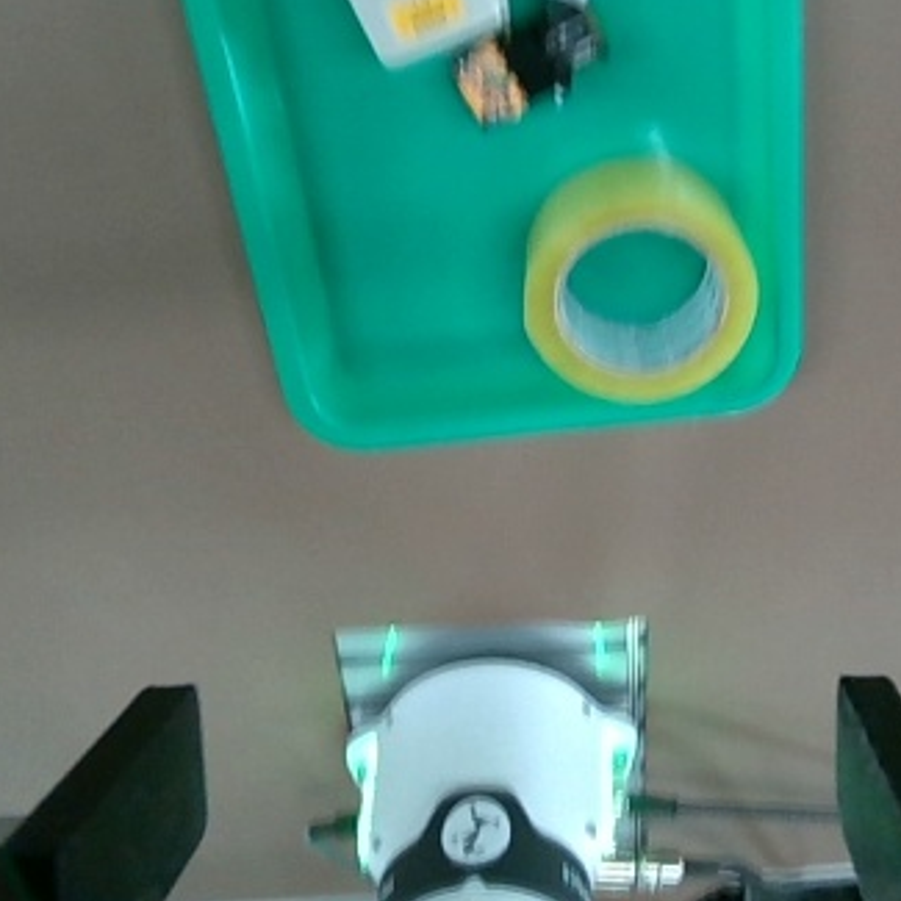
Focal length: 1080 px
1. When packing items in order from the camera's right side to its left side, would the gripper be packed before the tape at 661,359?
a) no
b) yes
a)
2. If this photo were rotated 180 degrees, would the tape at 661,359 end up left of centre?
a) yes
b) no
a)
